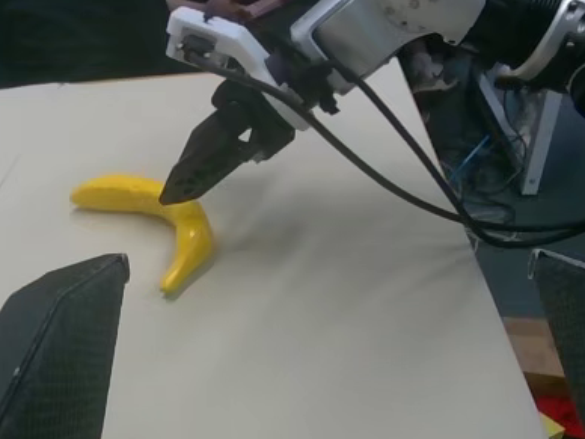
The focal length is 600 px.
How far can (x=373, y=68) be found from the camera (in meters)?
0.38

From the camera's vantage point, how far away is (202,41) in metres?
0.35

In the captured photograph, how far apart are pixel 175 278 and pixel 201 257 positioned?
0.088 ft

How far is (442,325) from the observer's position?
0.37 m

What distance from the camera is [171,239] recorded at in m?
0.44

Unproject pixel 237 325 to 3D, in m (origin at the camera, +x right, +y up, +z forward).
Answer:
(-0.035, -0.066, 0.370)

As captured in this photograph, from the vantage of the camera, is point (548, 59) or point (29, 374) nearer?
point (29, 374)

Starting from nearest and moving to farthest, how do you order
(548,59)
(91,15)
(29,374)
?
(29,374) → (548,59) → (91,15)

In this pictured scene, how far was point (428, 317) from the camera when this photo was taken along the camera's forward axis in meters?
0.37

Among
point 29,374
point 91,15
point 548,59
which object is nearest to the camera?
point 29,374

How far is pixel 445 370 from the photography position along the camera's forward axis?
0.34 metres

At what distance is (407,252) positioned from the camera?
16.35 inches

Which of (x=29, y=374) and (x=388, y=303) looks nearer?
(x=29, y=374)

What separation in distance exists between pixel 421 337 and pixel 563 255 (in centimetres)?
27.2

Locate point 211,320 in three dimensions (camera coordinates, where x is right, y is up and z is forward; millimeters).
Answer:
(-51, -64, 374)

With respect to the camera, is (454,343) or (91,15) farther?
(91,15)

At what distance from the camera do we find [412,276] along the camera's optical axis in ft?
1.30

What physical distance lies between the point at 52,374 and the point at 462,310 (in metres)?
0.34

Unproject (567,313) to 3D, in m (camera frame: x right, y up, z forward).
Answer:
(0.042, -0.015, 0.093)

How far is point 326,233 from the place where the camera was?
43.4 cm

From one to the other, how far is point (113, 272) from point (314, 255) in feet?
1.08

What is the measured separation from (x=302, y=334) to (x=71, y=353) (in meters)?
0.30

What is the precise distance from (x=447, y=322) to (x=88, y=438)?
0.32 meters
